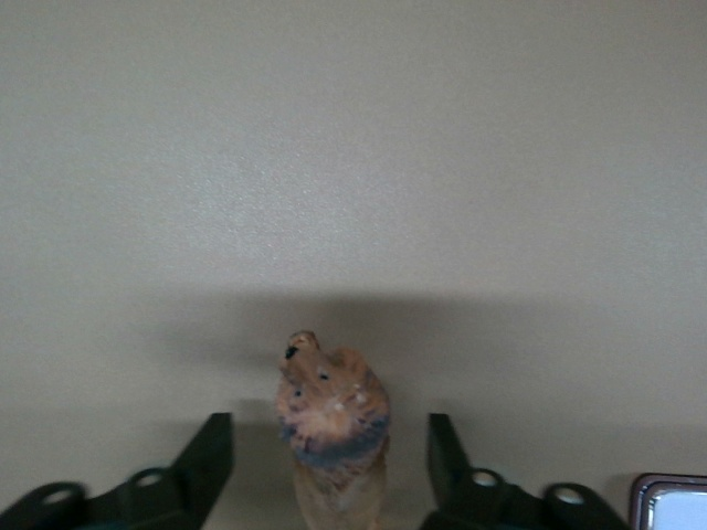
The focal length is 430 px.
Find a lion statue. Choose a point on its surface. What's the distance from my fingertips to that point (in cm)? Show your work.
Where the fingertips would meet: at (330, 431), depth ≈ 16.4 cm
Lion statue: at (331, 426), depth ≈ 11.5 cm
Ahead = object depth − fingertip depth = 11.5 − 16.4 = -4.9 cm
Right of the fingertips ≈ 0.4 cm
Down from the fingertips ≈ -2.0 cm
Total distance = √(ahead² + right² + down²) = √((-4.9)² + 0.4² + (-2.0)²) = 5.3 cm
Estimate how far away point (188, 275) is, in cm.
17.6
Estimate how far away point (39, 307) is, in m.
0.174
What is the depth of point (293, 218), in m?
0.178
